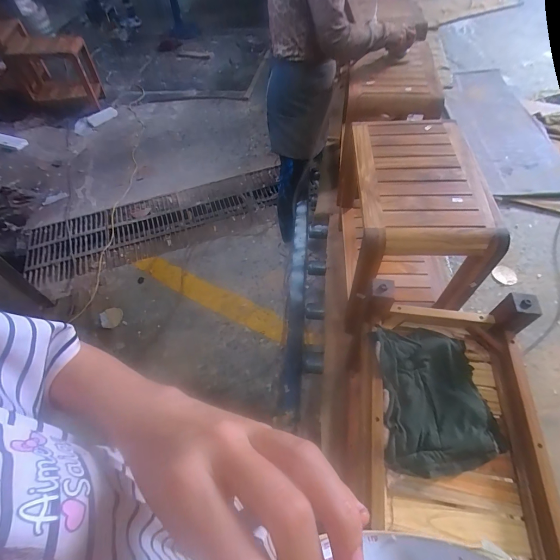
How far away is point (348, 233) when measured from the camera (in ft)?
3.730

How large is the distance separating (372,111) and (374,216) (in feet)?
1.775

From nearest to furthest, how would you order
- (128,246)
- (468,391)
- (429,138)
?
(468,391), (429,138), (128,246)

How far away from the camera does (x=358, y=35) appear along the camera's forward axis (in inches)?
38.41

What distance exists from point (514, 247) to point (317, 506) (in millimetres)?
2081

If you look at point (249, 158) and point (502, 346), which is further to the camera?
point (249, 158)

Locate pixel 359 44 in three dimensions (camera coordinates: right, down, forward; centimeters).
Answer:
(25.6, -75.8, 101.1)

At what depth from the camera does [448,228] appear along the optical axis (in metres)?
0.691

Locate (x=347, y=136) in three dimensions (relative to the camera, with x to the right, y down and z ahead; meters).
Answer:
(0.285, -0.610, 1.333)

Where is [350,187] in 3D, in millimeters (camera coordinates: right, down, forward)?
(274, -355, 1213)

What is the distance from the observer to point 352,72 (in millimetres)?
1147

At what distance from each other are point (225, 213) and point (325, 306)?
1.208m

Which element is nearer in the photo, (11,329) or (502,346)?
(11,329)

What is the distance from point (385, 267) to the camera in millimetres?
1000

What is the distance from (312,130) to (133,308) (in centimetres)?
122.5

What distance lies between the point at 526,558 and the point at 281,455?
0.625 metres

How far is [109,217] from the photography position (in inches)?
82.14

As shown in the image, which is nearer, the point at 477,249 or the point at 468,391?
the point at 468,391

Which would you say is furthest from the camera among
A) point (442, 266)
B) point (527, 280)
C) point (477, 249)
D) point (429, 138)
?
point (527, 280)

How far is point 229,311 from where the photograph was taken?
1.638 m

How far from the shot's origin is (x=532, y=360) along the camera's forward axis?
1.419 metres

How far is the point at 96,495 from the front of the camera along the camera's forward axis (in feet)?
0.547

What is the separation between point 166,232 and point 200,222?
0.236 m
